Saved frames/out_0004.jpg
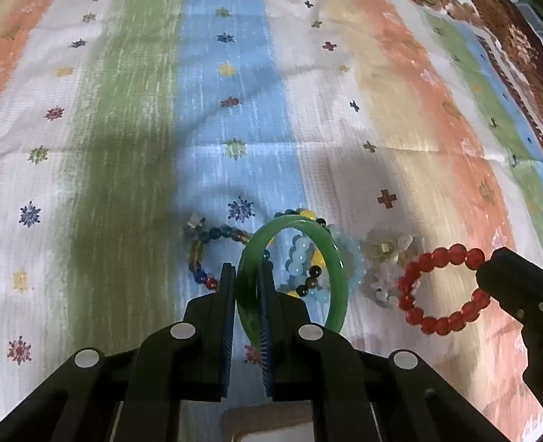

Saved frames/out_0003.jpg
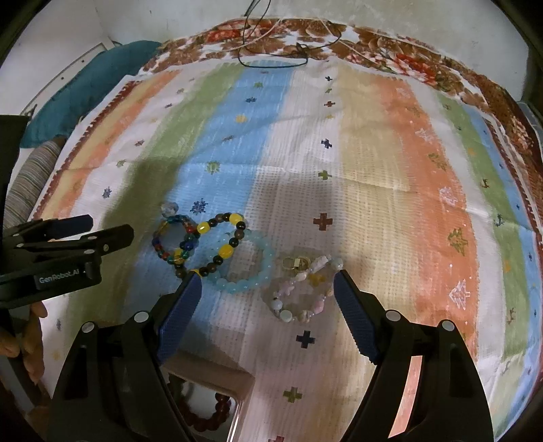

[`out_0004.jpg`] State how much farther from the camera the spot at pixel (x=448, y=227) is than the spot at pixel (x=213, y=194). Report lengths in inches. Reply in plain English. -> Along the depth axis, the spot at pixel (x=448, y=227) lies beyond the spot at pixel (x=213, y=194) by 1.8 in.
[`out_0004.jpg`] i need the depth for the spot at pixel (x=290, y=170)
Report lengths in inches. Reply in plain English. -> Looking through the camera, the spot at pixel (x=290, y=170) is about 10.9 in away.
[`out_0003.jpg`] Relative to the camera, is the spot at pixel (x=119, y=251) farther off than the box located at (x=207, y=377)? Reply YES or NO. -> YES
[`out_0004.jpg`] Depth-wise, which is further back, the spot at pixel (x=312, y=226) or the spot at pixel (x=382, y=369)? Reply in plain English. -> As for the spot at pixel (x=312, y=226) and the spot at pixel (x=382, y=369), the farther away is the spot at pixel (x=312, y=226).
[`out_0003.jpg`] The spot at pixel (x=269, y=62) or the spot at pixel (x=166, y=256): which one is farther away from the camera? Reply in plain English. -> Of the spot at pixel (x=269, y=62) and the spot at pixel (x=166, y=256), the more distant from the viewpoint is the spot at pixel (x=269, y=62).
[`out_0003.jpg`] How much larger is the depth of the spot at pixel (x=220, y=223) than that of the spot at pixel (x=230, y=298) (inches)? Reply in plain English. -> The camera's distance to the spot at pixel (x=220, y=223) is greater than its distance to the spot at pixel (x=230, y=298) by 1.5 in.
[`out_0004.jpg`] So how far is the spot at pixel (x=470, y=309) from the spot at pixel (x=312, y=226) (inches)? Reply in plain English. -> The direct distance between the spot at pixel (x=470, y=309) and the spot at pixel (x=312, y=226) works out to 4.3 in.
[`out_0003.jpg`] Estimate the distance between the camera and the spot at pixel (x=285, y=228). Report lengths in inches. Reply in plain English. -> Along the camera's viewing axis, the spot at pixel (x=285, y=228) is 8.3 in out.
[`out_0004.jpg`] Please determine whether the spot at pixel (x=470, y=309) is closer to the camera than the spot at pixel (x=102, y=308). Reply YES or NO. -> YES
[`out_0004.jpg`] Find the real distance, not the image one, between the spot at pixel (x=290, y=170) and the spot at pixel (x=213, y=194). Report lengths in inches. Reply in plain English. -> A straight line from the spot at pixel (x=290, y=170) to the spot at pixel (x=213, y=194) would be 2.9 in long.
